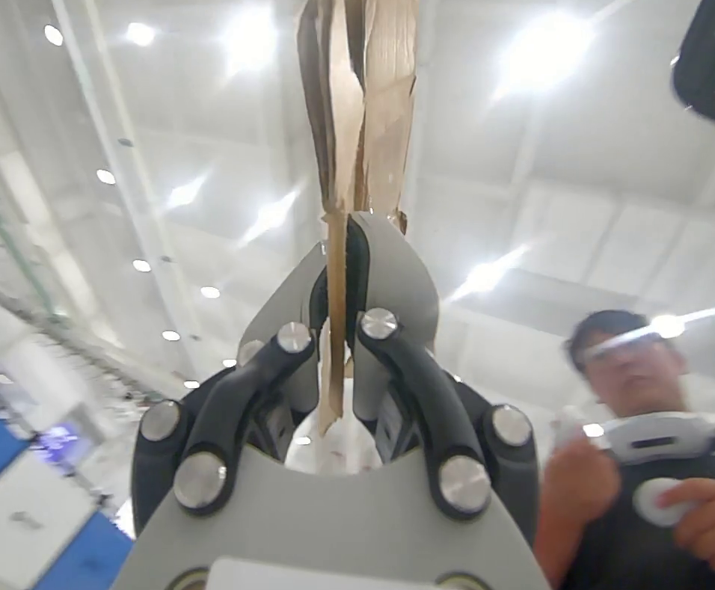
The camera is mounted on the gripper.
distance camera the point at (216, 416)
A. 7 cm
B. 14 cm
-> A.
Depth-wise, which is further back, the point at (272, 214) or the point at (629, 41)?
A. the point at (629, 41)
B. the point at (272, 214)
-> B.
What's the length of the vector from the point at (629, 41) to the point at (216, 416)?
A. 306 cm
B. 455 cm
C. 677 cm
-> B.
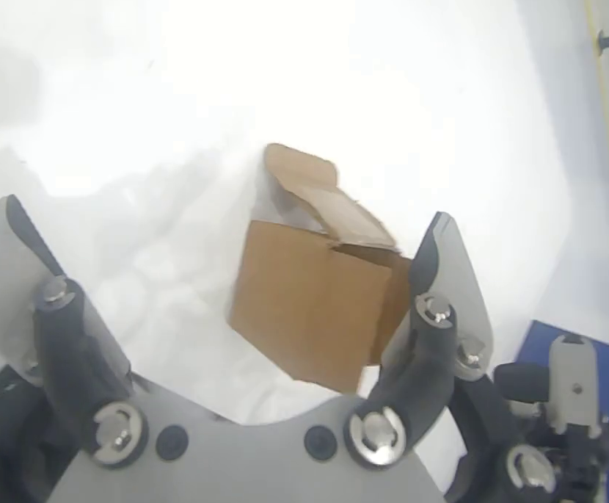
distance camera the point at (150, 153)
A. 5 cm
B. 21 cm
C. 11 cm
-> B.
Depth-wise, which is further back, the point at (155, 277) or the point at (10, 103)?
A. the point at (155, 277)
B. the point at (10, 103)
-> A.
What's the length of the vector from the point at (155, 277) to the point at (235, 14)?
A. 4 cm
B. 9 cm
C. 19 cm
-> C.
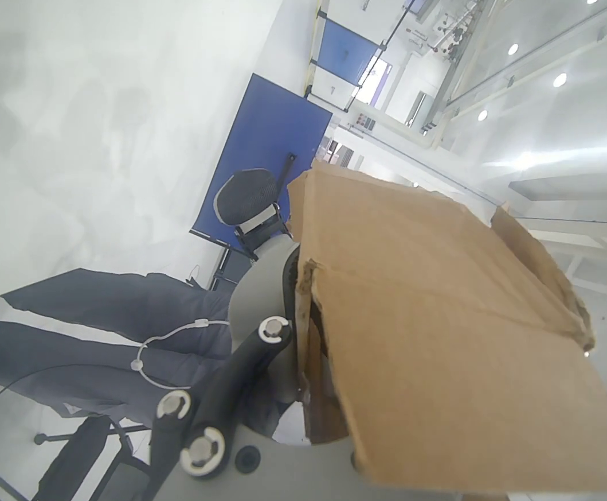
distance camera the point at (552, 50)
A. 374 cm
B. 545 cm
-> A.
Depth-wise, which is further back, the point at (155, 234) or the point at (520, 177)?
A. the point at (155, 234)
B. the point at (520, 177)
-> B.
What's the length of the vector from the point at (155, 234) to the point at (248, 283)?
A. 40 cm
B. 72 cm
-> A.
